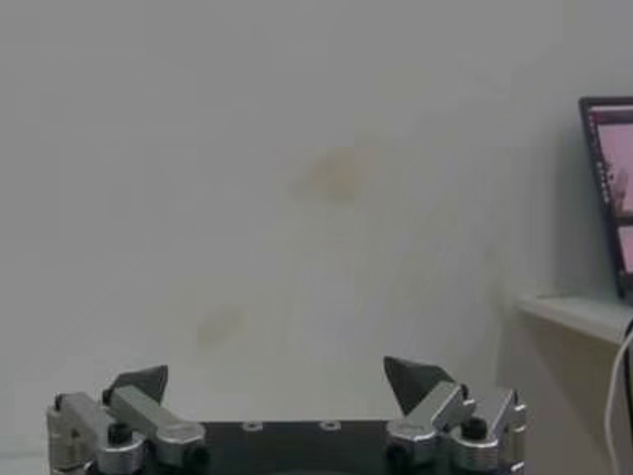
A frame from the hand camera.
Q: In this picture, how far from the camera is the point at x=203, y=56?
A: 62.4 cm
Q: Judge whether the point at x=627, y=180 lies more than 100 cm away from the camera.
A: No
Q: How far off is the point at x=336, y=108 from whoever took this picture?
A: 66.8 cm
Q: how far away is the point at x=310, y=77 from the camera in this shot
A: 65.7 cm
Q: Tell me the distance from the viewpoint to the point at x=385, y=317.
A: 70.4 cm
Q: Depth reading at the point at x=501, y=276?
A: 73.9 cm
